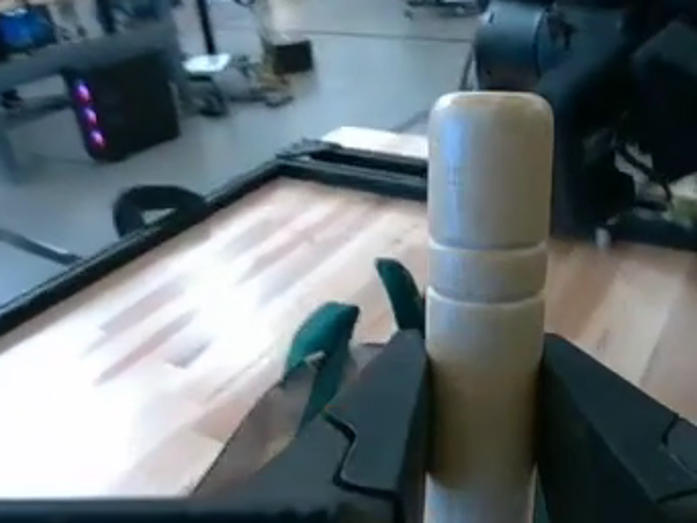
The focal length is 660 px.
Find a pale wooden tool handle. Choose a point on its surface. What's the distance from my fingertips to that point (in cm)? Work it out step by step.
Where the fingertips would meet: at (472, 370), depth ≈ 11.0 cm
Pale wooden tool handle: at (491, 127), depth ≈ 9.1 cm
Ahead = object depth - fingertip depth = 9.1 - 11.0 = -1.9 cm
Right of the fingertips ≈ 0.1 cm
Down from the fingertips ≈ -3.6 cm
Straight-line distance = √(ahead² + right² + down²) = √((-1.9)² + 0.1² + (-3.6)²) = 4.1 cm
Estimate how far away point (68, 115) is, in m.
3.972
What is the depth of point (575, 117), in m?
0.247
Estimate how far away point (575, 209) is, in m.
0.266
